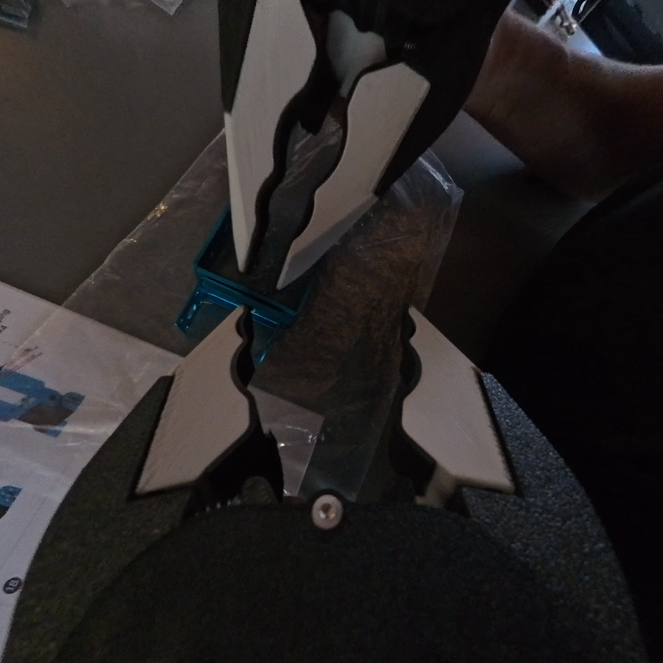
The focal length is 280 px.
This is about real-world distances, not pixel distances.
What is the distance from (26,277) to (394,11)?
187 millimetres

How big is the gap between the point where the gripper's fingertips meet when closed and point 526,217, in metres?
0.239

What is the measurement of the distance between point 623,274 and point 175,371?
9.00 inches

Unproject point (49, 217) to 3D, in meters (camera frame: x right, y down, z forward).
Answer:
(-0.141, -0.057, 0.139)

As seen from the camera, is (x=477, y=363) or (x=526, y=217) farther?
(x=526, y=217)

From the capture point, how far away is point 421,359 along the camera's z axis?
96 millimetres

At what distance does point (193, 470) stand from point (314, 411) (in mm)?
100

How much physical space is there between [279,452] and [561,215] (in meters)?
0.350

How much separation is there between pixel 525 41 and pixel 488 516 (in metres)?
0.275

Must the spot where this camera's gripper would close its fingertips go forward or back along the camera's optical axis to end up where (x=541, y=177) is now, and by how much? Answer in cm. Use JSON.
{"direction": "forward", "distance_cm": 12.2}

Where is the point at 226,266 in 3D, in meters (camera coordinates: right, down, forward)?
(-0.061, -0.038, 0.162)

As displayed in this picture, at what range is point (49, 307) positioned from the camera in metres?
0.130

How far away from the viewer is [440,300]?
20.9 cm

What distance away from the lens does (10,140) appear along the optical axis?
140mm

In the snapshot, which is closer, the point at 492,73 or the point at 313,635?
the point at 313,635

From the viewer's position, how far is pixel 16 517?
111 millimetres

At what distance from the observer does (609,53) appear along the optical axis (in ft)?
4.474

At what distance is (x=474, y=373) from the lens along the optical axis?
0.089 m

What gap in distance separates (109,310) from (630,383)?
10.24 inches

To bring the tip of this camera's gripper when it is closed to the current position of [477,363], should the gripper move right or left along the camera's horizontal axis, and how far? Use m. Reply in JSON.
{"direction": "right", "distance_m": 0.109}

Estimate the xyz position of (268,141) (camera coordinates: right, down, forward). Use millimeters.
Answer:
(-25, -74, 109)

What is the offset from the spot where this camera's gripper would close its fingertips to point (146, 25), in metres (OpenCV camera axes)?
(-0.120, -0.184, 0.027)

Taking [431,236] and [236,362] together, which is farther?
[431,236]

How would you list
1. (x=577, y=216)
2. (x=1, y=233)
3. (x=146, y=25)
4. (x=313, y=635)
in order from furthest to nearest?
(x=577, y=216), (x=146, y=25), (x=1, y=233), (x=313, y=635)

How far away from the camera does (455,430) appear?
0.071m

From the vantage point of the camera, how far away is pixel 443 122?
4.14 inches

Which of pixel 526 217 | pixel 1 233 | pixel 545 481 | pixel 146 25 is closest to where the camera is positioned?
pixel 545 481
